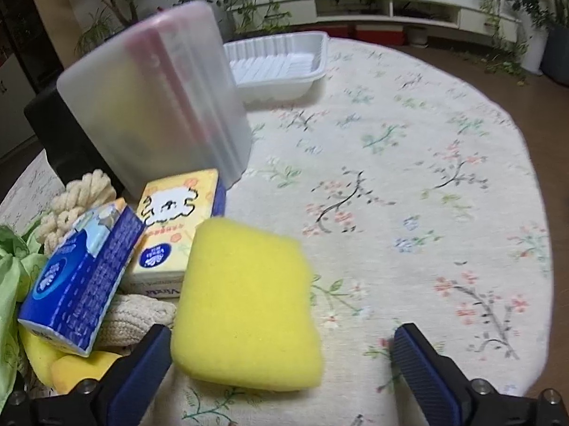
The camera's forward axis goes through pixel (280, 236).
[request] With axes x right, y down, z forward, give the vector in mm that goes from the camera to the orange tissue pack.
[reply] (-58, -11, 146)
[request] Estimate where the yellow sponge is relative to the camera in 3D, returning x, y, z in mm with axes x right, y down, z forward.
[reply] (-12, 23, 103)
